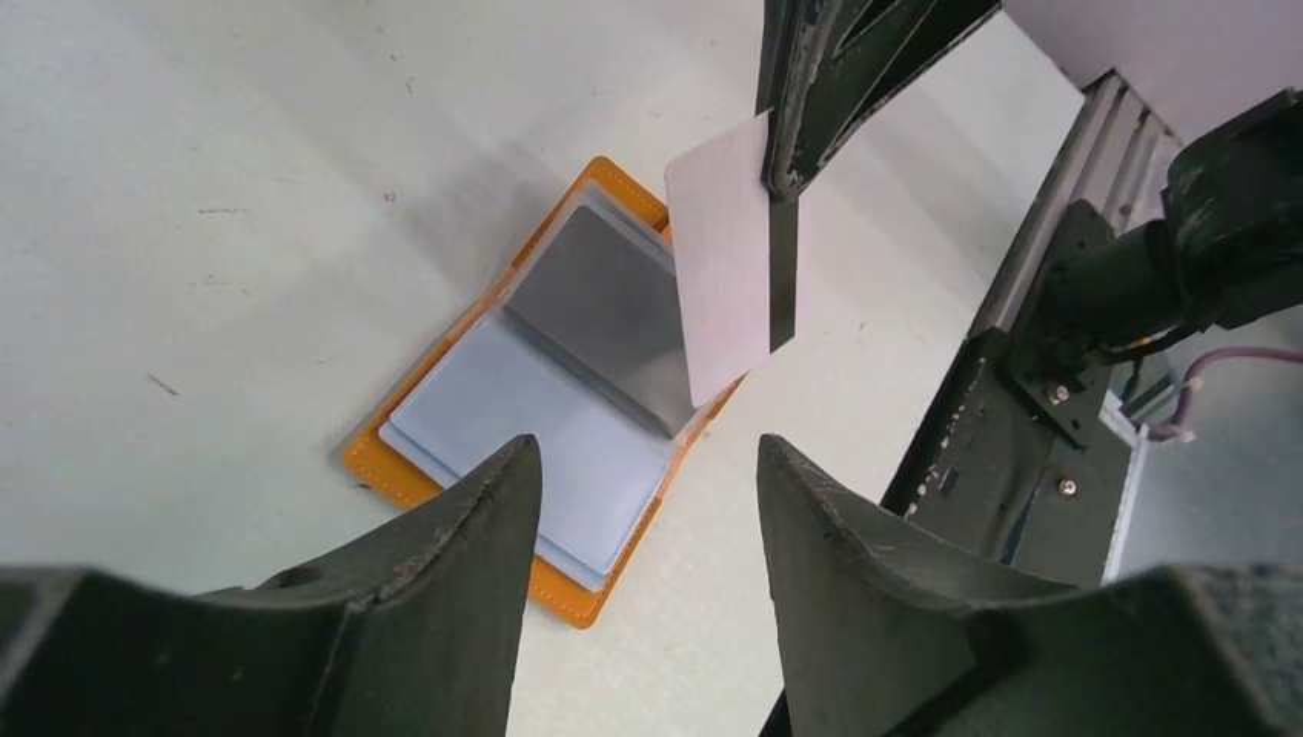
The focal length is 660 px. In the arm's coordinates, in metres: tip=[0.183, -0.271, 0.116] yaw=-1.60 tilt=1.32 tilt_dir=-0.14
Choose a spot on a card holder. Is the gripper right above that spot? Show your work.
Card holder: pixel (386, 453)
Going straight down, the gripper lands at: (528, 531)
Gap right in the image ≈ -0.053 m
Gap up in the image ≈ 0.021 m
Image right, in the arm's axes = (cos(yaw), sin(yaw)) = (cos(-1.60), sin(-1.60)) = (-0.029, -1.000)
Image up, in the arm's axes = (-sin(yaw), cos(yaw)) = (1.000, -0.029)
Move = gap right × image right + gap up × image up = -0.053 × (-0.029, -1.000) + 0.021 × (1.000, -0.029) = (0.023, 0.052) m
New position = tip + move = (0.183, -0.271) + (0.023, 0.052) = (0.206, -0.219) m
Length of the move = √(0.023² + 0.052²) = 0.057 m
Lined up (within 0.02 m)? 0.057 ≥ 0.02, so no
